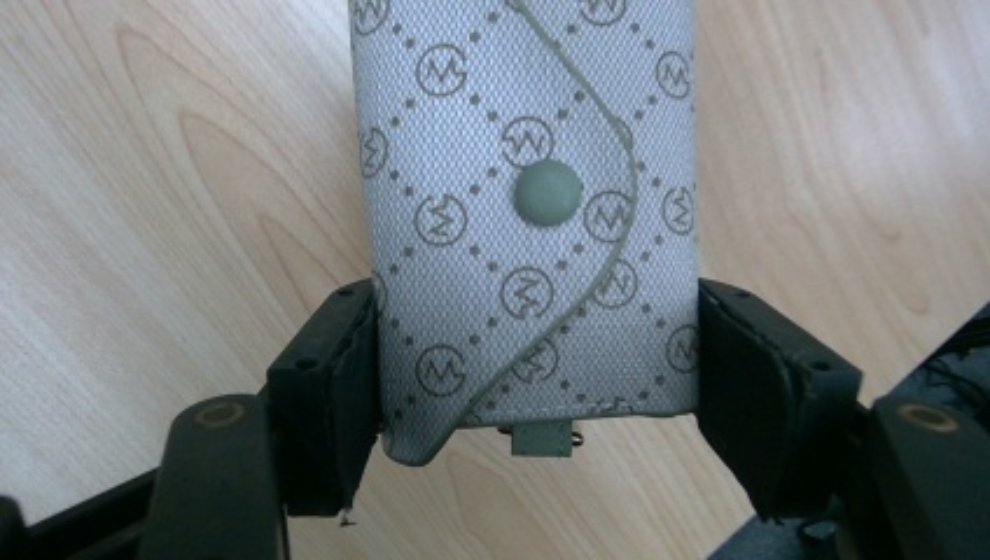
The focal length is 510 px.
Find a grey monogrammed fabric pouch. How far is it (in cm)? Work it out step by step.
Position in the image: (538, 320)
Edge pixels: (371, 232), (693, 226)
Span in pixels = sqrt((693 - 371)^2 + (232 - 226)^2) = 322 px
Real span ≈ 5.0 cm
Distance = focal length * real span / span in pixels = 510 * 5.0 / 322 = 7.9 cm
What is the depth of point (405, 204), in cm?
7.4
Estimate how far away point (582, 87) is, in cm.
7.4
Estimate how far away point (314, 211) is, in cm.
17.0
